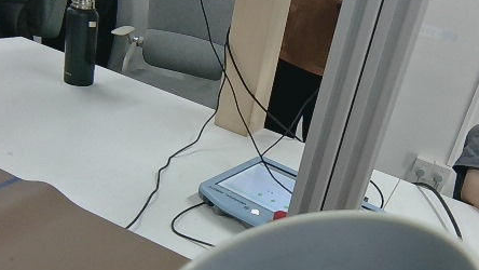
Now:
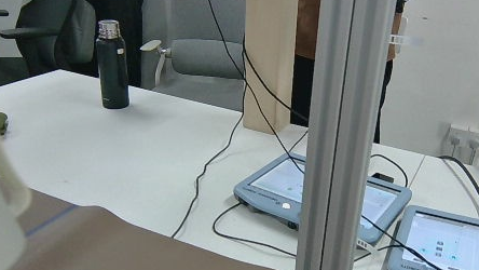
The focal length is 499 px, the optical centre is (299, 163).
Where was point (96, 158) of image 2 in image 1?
[49, 133]
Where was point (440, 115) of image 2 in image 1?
[409, 144]
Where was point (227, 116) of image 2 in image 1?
[198, 110]
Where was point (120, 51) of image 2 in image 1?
[92, 24]
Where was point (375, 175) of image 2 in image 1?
hidden
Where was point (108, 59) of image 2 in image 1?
[77, 32]
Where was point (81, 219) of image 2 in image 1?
[23, 194]
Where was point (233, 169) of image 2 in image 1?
[200, 165]
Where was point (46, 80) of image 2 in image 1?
[5, 45]
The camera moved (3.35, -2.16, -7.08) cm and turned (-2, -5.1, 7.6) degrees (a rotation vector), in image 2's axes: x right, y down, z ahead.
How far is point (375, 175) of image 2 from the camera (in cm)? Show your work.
Same point in image 1: hidden, so can't triangulate
Estimated depth ≈ 109.1 cm
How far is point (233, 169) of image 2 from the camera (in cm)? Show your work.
Same point in image 1: (200, 165)
Lens distortion: small
With the camera's turn undone = (200, 165) rotated by (2, 5.1, -7.6) degrees = (245, 158)
Disparity in x = 245 − 233 = 12 px
Pixels from centre = 245 − 299 = -54 px
Depth = (focal length × move right − pixels from centre × move ahead) / disparity = (499 × 3.35 − (-54) × (-7.08)) / 12 = (1671.65 − 382.32) / 12 = 1289.33 / 12 = 107.4 cm
